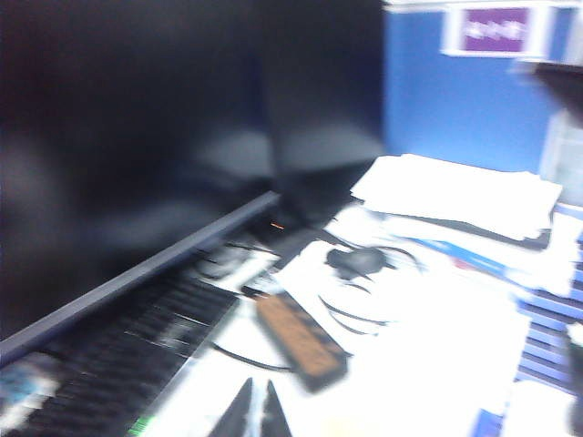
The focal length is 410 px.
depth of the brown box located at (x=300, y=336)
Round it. Around 61 cm
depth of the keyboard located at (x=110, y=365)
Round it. Around 56 cm
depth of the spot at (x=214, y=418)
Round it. Around 53 cm
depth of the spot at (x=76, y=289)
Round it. Around 52 cm
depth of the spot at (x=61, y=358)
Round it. Around 62 cm
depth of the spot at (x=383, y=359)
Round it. Around 60 cm
